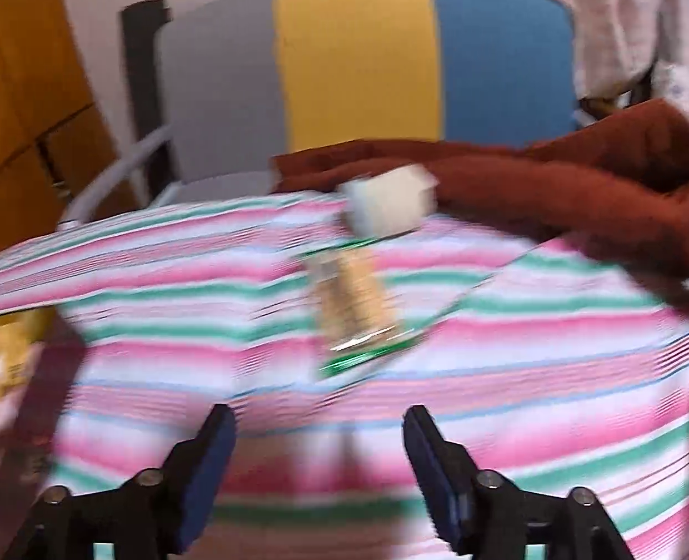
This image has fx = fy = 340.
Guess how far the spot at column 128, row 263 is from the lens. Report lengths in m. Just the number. 0.331
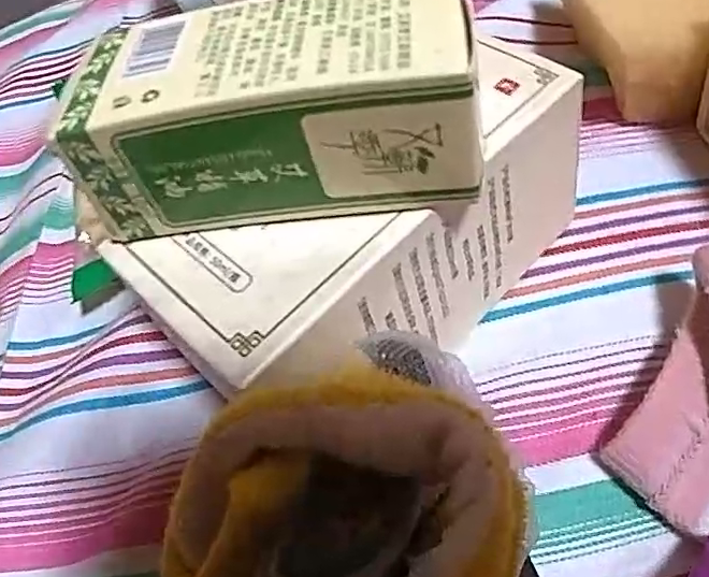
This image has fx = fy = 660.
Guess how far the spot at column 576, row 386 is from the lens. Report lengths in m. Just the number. 0.142
